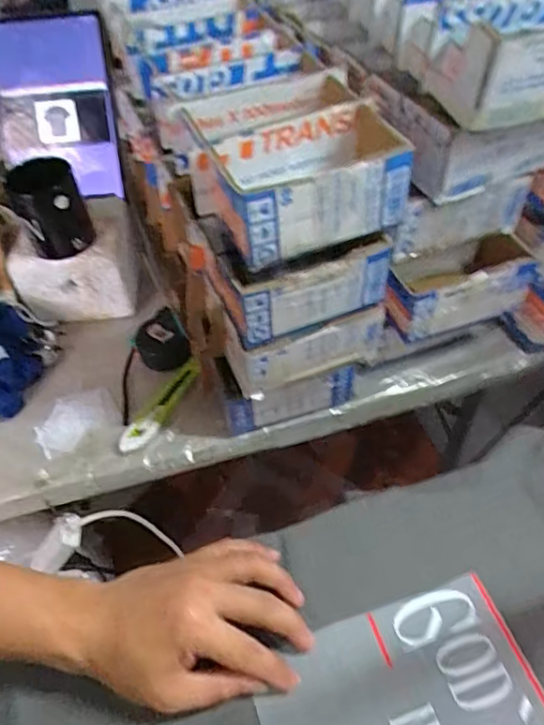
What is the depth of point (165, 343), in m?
0.706
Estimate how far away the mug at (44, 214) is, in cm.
68.5
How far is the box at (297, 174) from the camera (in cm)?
48.9
